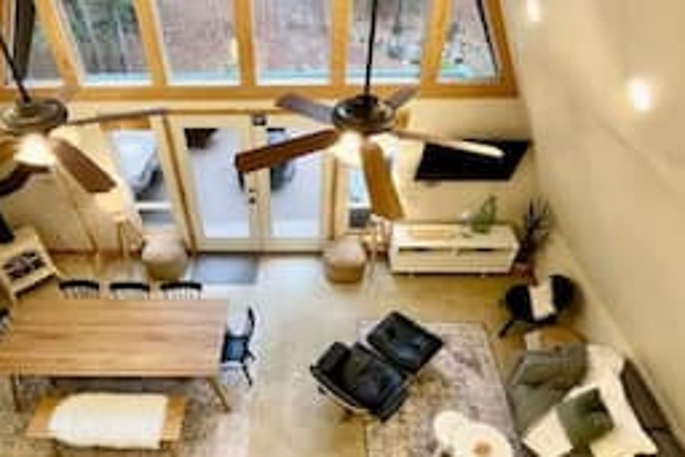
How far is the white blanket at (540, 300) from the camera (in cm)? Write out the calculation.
Opposite edges: (539, 280), (545, 318)
Physical size: about 35.3 cm
Size in pixels = sqrt((545 - 539)^2 + (318 - 280)^2) = 38 px
Focal length: about 740 px
Depth = focal length * physical size / size in pixels = 740 * 35.3 / 38 = 687.4 cm
